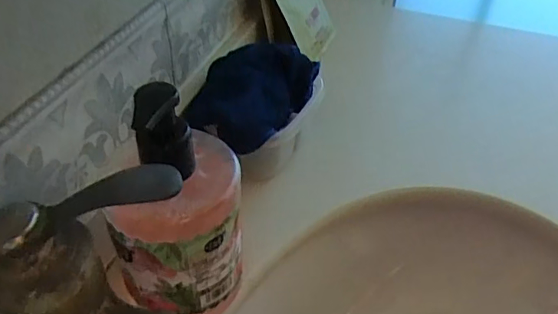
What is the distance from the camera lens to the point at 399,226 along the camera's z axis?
17.10 inches

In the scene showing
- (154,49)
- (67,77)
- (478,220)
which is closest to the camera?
(67,77)

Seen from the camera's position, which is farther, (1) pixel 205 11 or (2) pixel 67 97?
(1) pixel 205 11

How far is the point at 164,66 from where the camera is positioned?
1.304ft

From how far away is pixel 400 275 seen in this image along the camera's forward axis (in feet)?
1.46

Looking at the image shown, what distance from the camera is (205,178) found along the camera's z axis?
28.1cm

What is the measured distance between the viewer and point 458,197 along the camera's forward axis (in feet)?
1.41

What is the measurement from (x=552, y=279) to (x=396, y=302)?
135 millimetres

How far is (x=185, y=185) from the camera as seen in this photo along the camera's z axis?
27.3 cm

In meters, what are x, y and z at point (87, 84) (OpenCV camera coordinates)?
(-0.122, -0.046, 0.314)

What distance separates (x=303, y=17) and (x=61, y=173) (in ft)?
1.09

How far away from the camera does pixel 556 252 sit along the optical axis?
42.5 cm

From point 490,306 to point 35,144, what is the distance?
0.39m

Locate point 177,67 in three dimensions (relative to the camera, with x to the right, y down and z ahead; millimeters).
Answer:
(-86, -77, 419)

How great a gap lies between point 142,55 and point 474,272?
335 millimetres

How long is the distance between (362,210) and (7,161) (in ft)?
0.90

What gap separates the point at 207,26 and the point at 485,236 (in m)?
0.31

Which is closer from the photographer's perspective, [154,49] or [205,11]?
[154,49]

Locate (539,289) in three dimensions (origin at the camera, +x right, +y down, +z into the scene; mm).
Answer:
(228, 115, 429)

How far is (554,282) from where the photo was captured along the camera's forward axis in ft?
1.40

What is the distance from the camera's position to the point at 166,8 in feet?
1.25

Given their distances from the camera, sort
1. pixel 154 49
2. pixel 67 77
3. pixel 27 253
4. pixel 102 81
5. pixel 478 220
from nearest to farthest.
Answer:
pixel 27 253
pixel 67 77
pixel 102 81
pixel 154 49
pixel 478 220
